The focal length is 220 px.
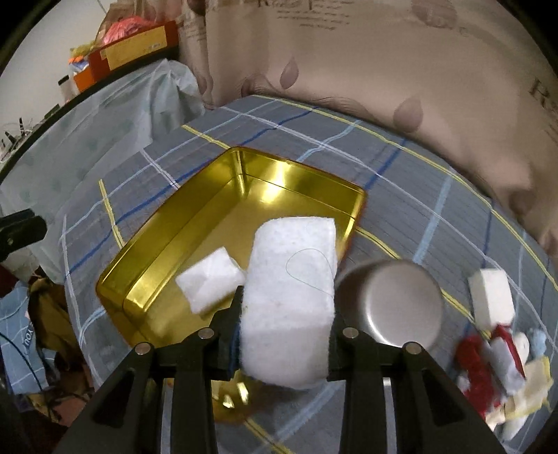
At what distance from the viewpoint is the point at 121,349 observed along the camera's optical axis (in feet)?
0.497

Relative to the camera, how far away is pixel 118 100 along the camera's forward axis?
1.614 feet

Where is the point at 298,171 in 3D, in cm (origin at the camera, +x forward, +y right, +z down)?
(23.7, 2.4, -7.4)

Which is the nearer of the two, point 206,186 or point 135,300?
point 135,300

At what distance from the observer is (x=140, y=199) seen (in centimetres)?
27.2

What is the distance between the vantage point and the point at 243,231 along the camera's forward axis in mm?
234

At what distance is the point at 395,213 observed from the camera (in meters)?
0.246

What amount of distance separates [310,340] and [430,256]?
218mm

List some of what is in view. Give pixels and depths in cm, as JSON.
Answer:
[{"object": "gold tin tray", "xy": [195, 195], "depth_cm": 23.5}, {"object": "larger white sponge block", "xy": [293, 297], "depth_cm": 8.6}, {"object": "steel bowl", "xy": [393, 304], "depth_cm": 14.3}]

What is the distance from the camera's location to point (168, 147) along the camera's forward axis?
1.171 ft

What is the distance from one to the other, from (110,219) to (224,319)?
0.958ft

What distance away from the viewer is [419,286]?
0.487 ft

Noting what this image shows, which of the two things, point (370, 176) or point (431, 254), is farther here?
point (370, 176)

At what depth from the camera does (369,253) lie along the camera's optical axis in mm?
218

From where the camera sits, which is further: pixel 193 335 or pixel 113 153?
pixel 113 153

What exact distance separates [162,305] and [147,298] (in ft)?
0.074

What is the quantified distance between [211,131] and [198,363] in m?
0.419

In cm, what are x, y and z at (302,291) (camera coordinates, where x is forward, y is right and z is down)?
(8.7, 1.0, 2.3)
